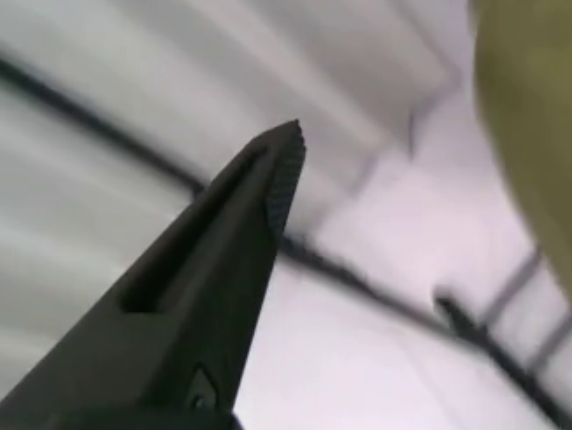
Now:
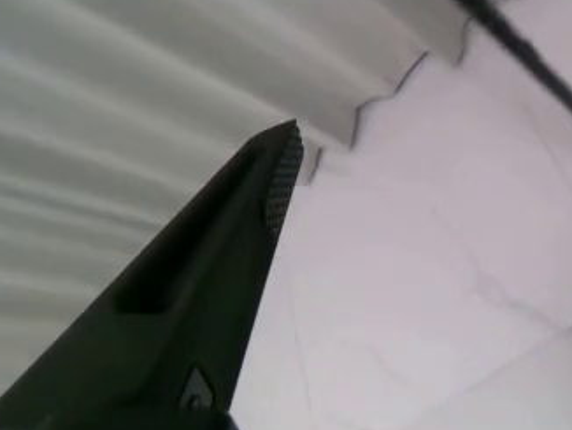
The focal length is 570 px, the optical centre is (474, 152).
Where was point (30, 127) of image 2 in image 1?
out of view
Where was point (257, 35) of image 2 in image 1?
[73, 284]
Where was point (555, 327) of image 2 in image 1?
out of view
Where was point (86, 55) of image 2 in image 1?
out of view
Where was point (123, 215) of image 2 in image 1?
out of view
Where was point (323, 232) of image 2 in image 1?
out of view
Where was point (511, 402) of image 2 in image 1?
out of view
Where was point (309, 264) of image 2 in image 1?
out of view
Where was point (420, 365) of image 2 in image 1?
out of view
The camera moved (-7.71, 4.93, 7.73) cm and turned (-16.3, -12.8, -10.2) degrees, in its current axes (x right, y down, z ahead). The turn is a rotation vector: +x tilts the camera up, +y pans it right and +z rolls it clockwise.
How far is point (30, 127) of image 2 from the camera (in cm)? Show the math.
Same point in image 1: out of view, so can't triangulate
Depth: about 123.1 cm
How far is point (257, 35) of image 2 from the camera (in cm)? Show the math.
Same point in image 1: (73, 284)
Lens distortion: too large to triangulate
Depth: about 132.8 cm
